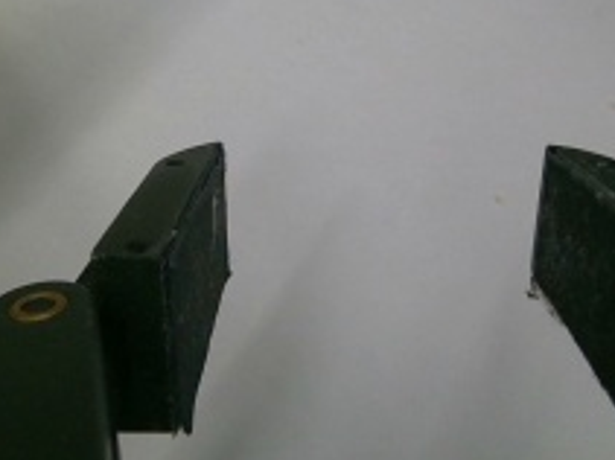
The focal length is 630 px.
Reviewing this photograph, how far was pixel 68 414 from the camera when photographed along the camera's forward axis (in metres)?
0.057

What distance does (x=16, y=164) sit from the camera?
0.555ft

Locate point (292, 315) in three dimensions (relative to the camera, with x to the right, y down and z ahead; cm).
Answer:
(-0.4, 2.2, 16.6)

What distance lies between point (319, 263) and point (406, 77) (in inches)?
2.81

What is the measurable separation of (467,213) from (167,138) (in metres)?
0.090

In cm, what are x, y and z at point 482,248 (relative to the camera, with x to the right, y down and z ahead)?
(5.1, 0.5, 18.3)

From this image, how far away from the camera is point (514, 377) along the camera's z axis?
0.559 feet

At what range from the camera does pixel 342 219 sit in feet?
0.586

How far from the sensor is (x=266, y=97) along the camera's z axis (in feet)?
0.623

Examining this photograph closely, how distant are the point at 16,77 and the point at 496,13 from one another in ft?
0.523

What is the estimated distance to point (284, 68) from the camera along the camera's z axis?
19.5cm

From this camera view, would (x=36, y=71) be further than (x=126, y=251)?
Yes

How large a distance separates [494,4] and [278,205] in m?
0.114

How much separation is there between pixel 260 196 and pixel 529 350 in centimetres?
8.5

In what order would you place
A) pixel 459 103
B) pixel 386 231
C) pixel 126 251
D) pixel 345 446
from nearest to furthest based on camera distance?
pixel 126 251, pixel 345 446, pixel 386 231, pixel 459 103

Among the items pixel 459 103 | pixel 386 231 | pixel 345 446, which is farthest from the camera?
pixel 459 103

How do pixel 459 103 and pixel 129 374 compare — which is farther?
pixel 459 103

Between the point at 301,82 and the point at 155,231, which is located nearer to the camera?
the point at 155,231

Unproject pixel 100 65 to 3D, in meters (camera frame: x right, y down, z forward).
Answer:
(-0.061, -0.049, 0.185)

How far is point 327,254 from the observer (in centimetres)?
17.4

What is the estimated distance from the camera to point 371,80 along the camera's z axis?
0.199 meters

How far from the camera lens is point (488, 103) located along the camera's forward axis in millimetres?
203
